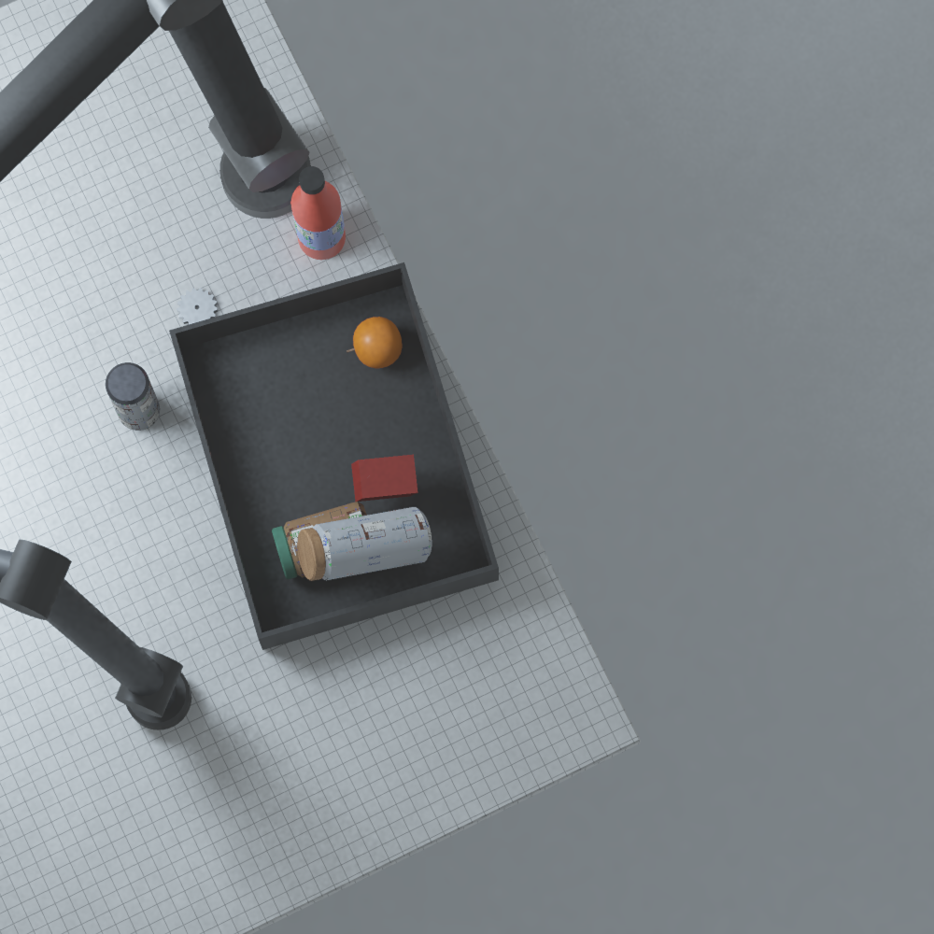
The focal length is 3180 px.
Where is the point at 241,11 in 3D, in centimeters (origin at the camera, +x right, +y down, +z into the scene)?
(-28.8, -58.1, 405.7)

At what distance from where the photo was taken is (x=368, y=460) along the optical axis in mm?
3806

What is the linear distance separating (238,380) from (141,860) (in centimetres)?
60.4

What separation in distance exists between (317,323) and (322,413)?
11.6cm

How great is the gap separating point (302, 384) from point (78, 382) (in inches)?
10.92

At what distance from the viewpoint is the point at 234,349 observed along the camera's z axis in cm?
395.0

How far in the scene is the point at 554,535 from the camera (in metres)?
4.683

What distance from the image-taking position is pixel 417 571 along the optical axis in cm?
388.4

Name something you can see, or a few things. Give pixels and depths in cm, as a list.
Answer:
- can [133,396]: 380.2 cm
- jar [364,544]: 375.5 cm

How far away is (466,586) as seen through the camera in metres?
3.858

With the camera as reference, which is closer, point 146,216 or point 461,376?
point 146,216

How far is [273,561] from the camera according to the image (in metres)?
3.888

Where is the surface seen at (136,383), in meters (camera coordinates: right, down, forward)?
(-0.395, -0.100, 3.806)

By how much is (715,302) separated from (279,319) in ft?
3.321

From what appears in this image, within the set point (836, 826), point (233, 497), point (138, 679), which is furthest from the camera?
point (836, 826)

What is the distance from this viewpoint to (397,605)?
3.848 meters

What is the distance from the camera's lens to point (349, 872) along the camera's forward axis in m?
3.803

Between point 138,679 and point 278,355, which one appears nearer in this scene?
point 138,679
